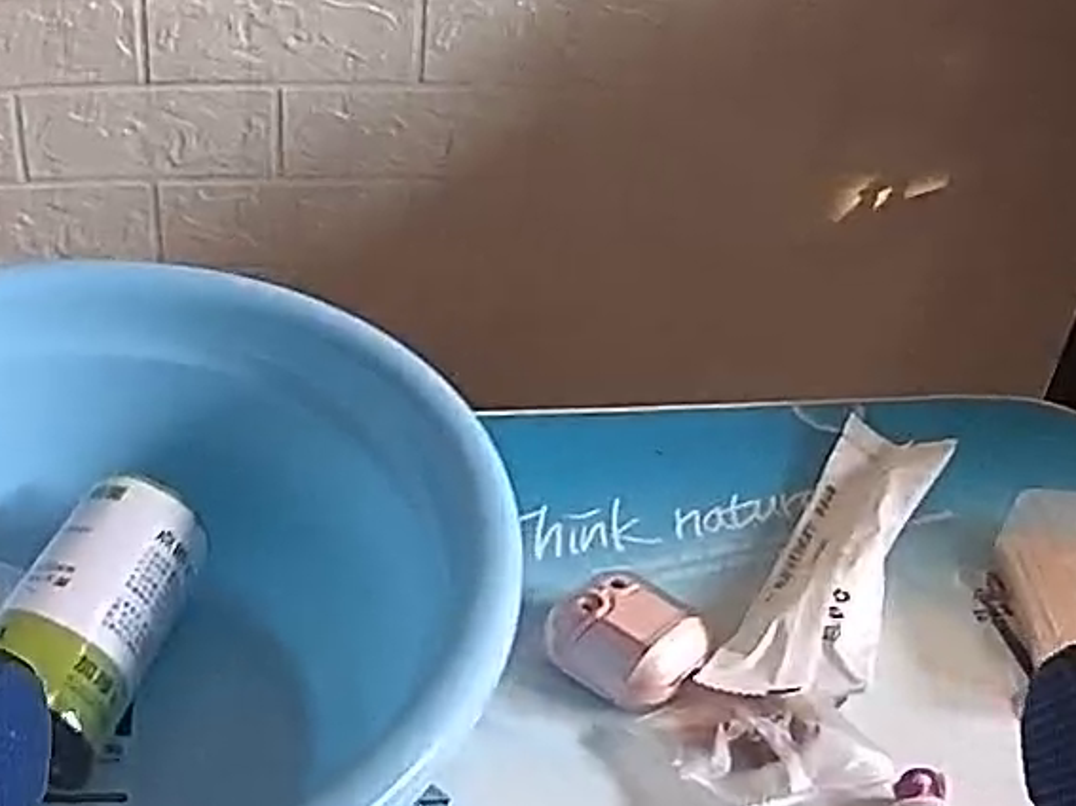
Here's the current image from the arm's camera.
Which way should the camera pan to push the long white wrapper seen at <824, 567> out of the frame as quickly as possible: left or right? left
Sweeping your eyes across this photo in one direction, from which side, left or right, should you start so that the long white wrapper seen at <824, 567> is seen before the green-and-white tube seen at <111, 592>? right
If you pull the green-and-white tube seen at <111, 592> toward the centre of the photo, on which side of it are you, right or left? right
